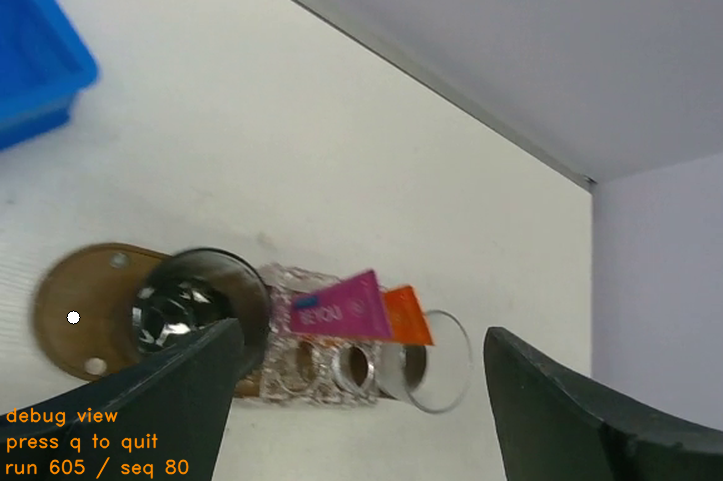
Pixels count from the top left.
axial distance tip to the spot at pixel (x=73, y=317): 11cm.
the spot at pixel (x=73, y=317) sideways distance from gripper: 20cm left.
